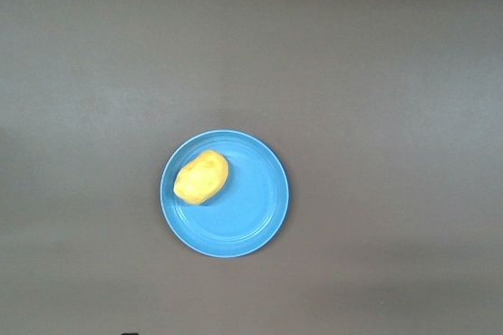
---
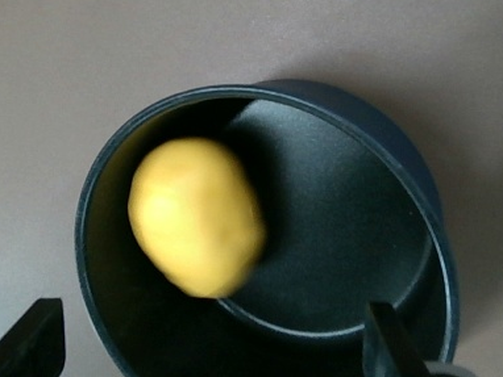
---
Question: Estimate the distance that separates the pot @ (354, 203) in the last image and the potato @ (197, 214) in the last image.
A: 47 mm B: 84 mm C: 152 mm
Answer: B

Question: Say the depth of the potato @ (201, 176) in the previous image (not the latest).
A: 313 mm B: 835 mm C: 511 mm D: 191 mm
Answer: C

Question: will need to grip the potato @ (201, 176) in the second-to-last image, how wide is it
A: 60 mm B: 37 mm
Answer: A

